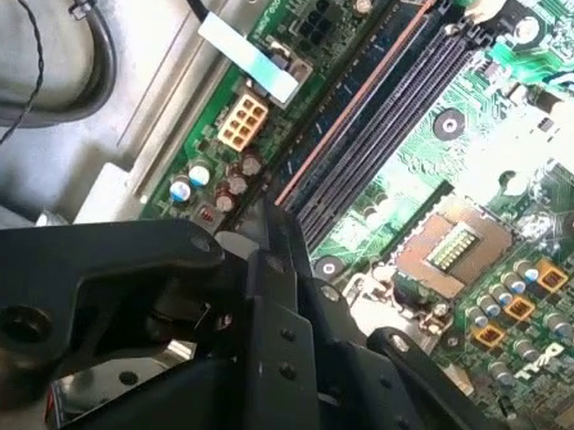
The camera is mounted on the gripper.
Comparing the spot at pixel x=87, y=426 with the spot at pixel x=442, y=116, the object at greater depth is the spot at pixel x=442, y=116.
Of the ram at x=357, y=95 and the spot at pixel x=104, y=12, the one farther from the camera is the spot at pixel x=104, y=12.
The ram at x=357, y=95 and the spot at pixel x=430, y=53 are 0.043 m apart.
The photo places the spot at pixel x=486, y=286 at a depth of 0.230 m.
